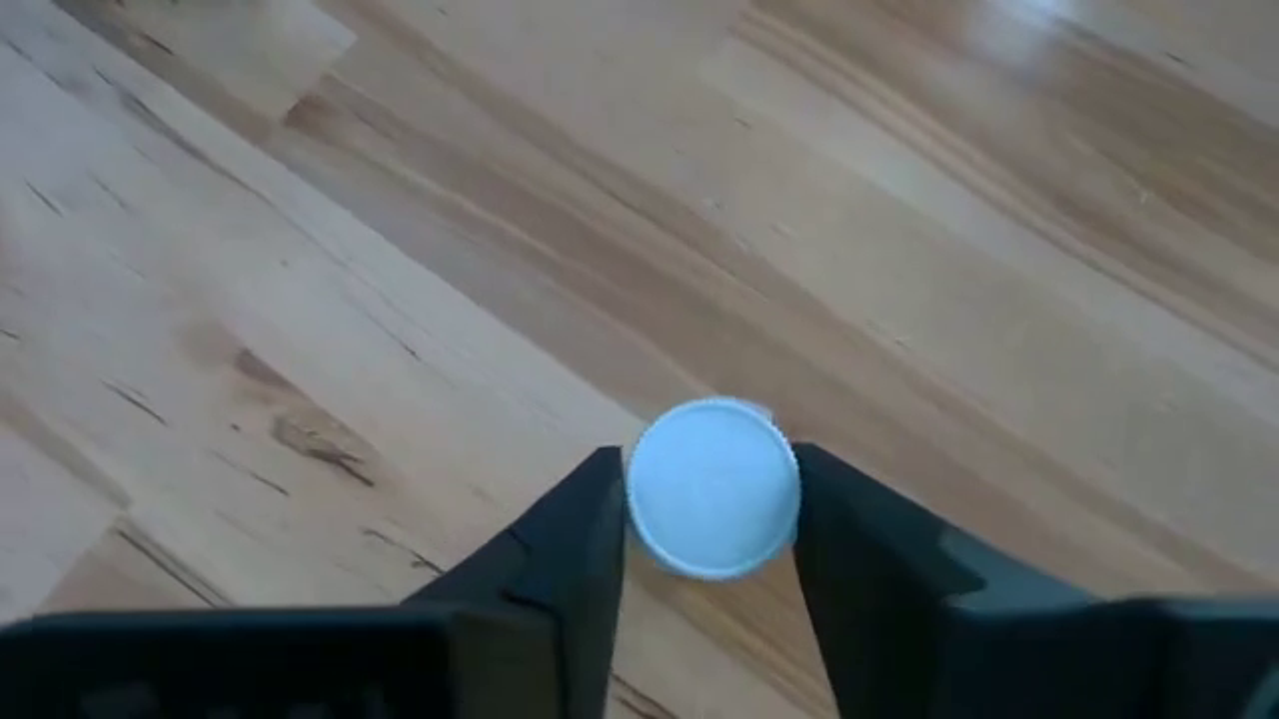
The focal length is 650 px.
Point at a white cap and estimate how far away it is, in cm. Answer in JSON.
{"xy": [712, 470], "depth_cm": 9.4}
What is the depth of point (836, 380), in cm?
16.5
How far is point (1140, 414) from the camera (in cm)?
16.2
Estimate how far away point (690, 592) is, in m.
0.154
